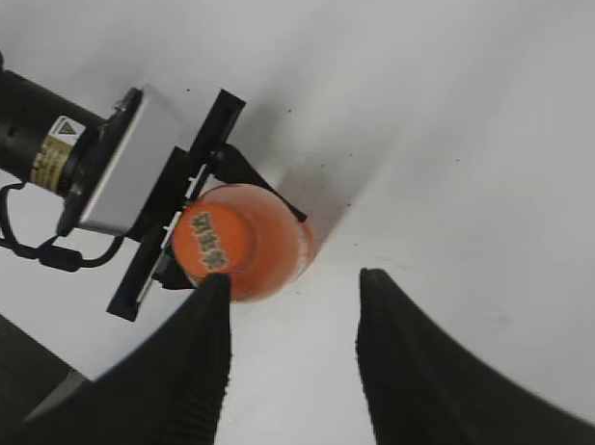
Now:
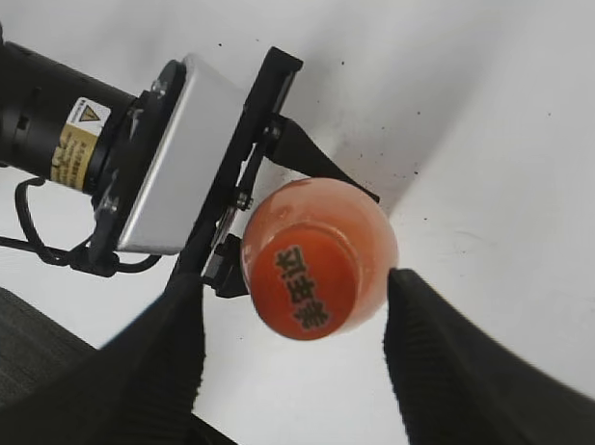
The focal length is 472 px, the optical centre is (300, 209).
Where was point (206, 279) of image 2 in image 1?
[156, 276]
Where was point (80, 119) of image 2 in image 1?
[59, 132]
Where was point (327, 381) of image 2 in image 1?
[264, 389]
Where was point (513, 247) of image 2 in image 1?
[427, 270]
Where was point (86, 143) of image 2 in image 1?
[62, 151]
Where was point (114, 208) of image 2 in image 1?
[79, 192]
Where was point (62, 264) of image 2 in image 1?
[32, 257]
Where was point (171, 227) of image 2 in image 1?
[121, 210]
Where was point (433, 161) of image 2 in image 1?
[362, 194]
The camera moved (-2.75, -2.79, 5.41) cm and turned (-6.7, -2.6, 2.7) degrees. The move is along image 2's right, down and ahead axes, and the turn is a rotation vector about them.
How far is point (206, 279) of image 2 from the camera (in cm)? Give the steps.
In image 1: (156, 276)
Lens distortion: small
Without the rotation = (156, 276) rotated by (6.7, 2.6, -2.7) degrees = (182, 226)
Shift in y = 226 - 279 = -53 px
Pixels from centre = 226 - 209 = 17 px
Depth = (focal length * move down - pixels from centre * move ahead) / shift = (472 * (-2.79) - 17 * 5.41) / (-53) = (-1316.88 - 91.97) / (-53) = -1408.85 / (-53) = 26.6 cm
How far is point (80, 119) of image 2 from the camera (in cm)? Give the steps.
In image 1: (59, 132)
Lens distortion: small
Without the rotation = (59, 132) rotated by (6.7, 2.6, -2.7) degrees = (75, 87)
Shift in y = 87 - 119 = -32 px
Pixels from centre = 87 - 209 = -122 px
Depth = (focal length * move down - pixels from centre * move ahead) / shift = (472 * (-2.79) - (-122) * 5.41) / (-32) = (-1316.88 - (-660.02)) / (-32) = -656.86 / (-32) = 20.5 cm
